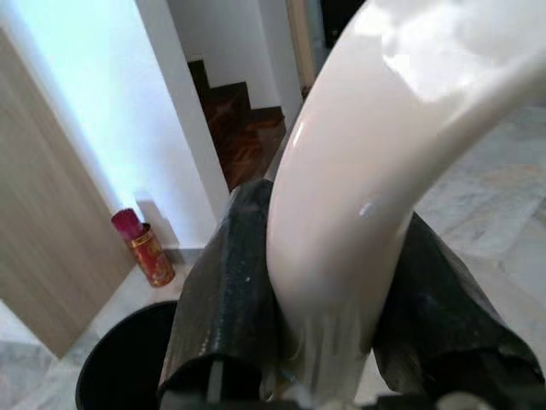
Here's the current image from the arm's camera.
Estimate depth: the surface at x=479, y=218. About 116.7 centimeters.
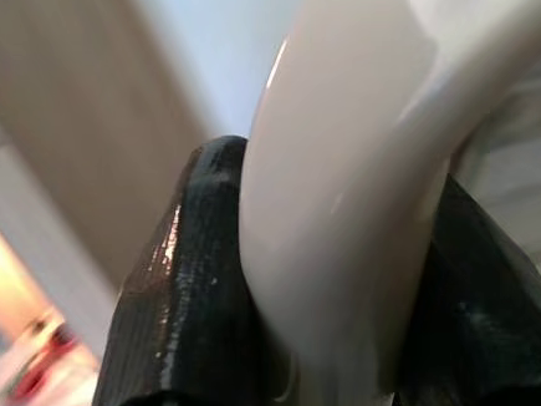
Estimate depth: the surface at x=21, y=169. About 95.5 centimeters.
